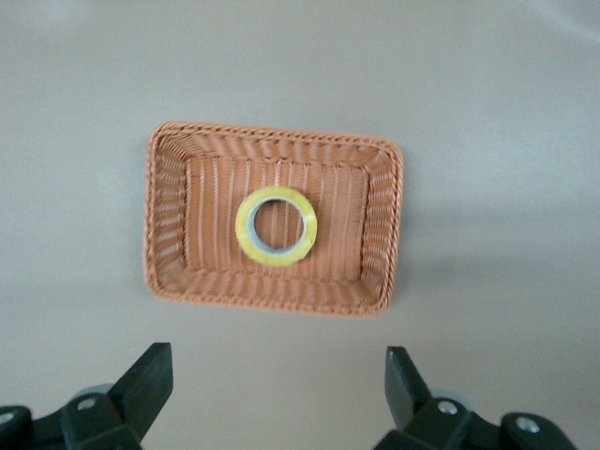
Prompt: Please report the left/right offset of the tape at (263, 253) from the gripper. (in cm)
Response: left by 4.6 cm

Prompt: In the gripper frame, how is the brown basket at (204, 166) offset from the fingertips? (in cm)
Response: left by 13.7 cm / up by 12.2 cm / forward by 39.1 cm

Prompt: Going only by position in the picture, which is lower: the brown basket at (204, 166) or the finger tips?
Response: the finger tips

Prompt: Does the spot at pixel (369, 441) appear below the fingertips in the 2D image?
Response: yes

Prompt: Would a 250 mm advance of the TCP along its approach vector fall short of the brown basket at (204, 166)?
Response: yes

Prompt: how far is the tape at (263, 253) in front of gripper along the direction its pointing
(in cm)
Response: 35.5 cm

